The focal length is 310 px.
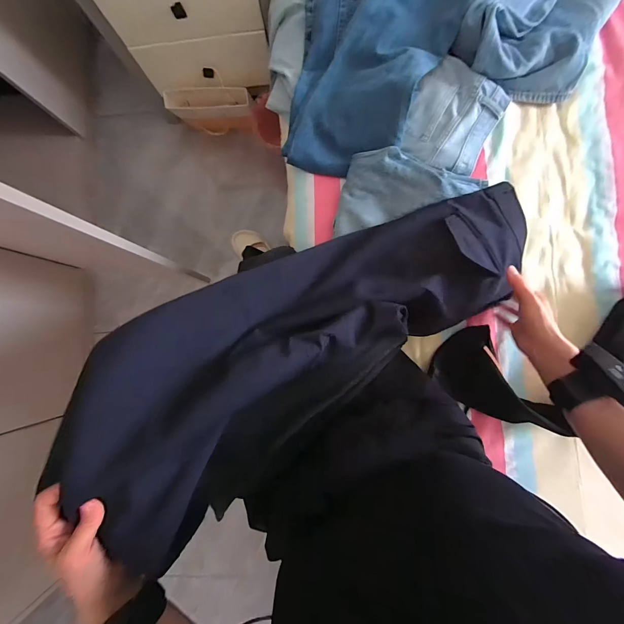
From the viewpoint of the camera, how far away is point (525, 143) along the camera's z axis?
601 mm

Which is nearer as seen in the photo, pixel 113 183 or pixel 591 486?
pixel 591 486

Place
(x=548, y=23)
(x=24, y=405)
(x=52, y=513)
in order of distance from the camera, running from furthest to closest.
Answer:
(x=24, y=405)
(x=548, y=23)
(x=52, y=513)

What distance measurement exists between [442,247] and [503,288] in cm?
13.6

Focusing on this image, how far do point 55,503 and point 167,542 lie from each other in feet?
0.38

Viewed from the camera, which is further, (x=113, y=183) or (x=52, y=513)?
(x=113, y=183)

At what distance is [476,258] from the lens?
0.48 m

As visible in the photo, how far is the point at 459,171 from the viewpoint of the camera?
0.58 meters

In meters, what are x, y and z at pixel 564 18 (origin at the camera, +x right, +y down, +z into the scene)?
(0.460, -0.535, 0.559)

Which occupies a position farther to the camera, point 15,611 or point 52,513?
point 15,611

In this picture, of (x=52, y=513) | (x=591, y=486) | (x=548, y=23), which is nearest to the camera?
(x=52, y=513)

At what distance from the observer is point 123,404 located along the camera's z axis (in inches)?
12.77

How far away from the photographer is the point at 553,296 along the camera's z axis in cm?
57.4

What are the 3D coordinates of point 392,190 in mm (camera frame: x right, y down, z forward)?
(141, -213, 537)

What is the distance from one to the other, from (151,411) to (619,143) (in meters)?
0.91

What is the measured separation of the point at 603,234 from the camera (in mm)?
583

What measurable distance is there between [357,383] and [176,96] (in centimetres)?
94.8

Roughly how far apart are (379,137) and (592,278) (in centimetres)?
46.7

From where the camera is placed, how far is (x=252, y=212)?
1.04 metres

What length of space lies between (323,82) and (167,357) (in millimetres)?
544

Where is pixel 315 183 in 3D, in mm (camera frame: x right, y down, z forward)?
(7, -253, 604)

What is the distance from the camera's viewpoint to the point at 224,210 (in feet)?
3.40

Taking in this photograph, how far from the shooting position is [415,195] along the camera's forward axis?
52.8 cm
